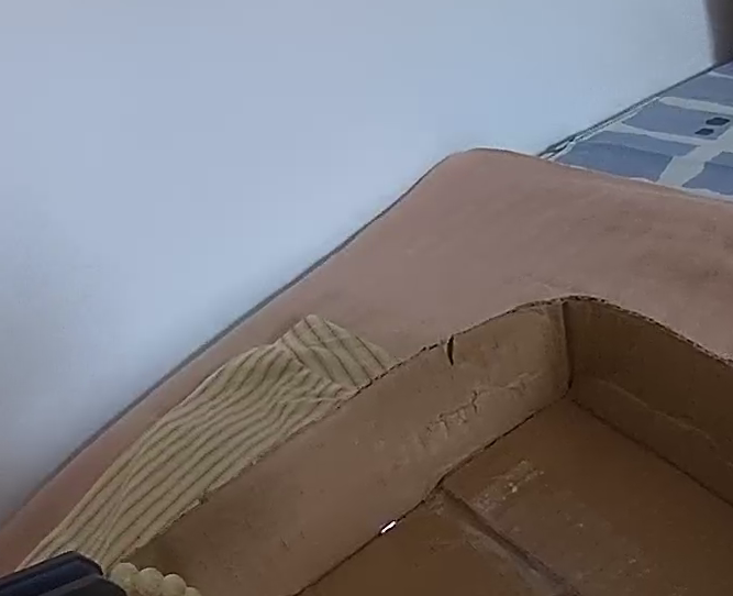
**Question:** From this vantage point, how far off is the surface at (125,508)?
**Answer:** 0.330 m

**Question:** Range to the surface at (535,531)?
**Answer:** 0.249 m

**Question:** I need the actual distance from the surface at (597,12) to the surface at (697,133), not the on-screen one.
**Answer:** 0.183 m

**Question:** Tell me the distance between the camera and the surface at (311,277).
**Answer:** 0.494 m

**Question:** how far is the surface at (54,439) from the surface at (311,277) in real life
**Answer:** 0.211 m

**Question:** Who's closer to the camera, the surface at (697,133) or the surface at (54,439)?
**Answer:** The surface at (54,439)

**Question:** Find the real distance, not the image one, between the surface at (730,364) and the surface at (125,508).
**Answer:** 0.295 m

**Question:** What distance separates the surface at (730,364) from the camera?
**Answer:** 0.222 m

